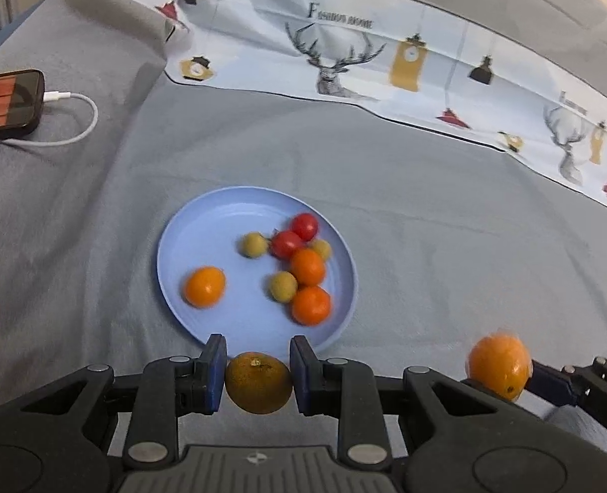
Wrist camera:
depth to the spot at [20, 314] (centimetres): 19
the spot at [464, 348] z-depth (centimetres): 38
range the spot at [464, 348] to the spot at [426, 241] (centimetres): 14
closest between the spot at [426, 241] and the spot at [144, 258]: spot at [144, 258]
est. distance the spot at [144, 258] to the spot at [236, 159] (centimetres): 18
the spot at [3, 400] range from camera (centimetres): 16
